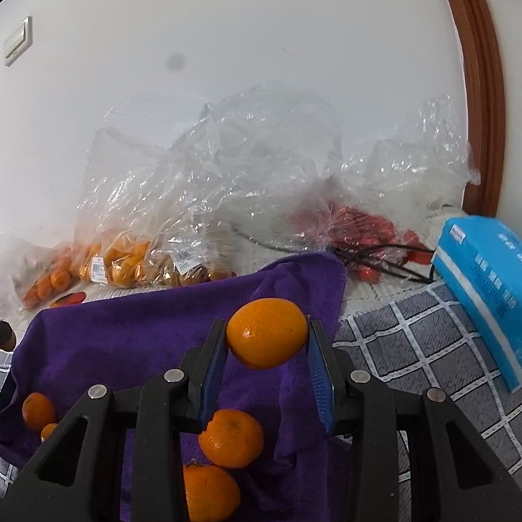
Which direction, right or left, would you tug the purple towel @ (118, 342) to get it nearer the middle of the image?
right
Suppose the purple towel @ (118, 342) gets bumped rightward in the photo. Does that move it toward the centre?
yes
